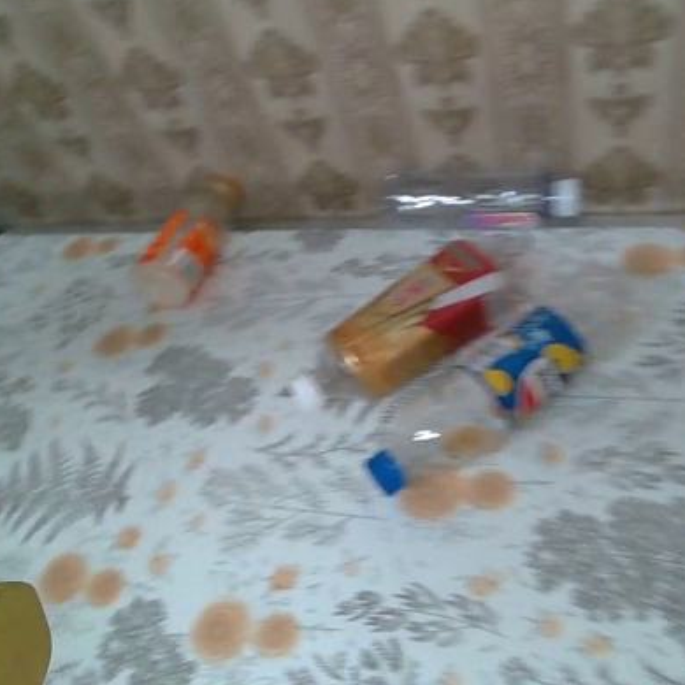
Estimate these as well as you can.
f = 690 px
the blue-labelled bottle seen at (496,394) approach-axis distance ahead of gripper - 33.7 cm
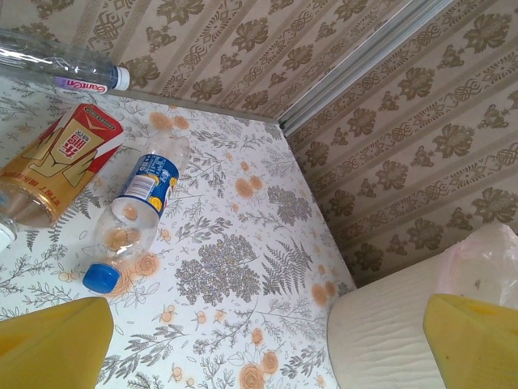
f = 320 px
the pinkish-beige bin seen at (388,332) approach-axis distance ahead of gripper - 25.0 cm
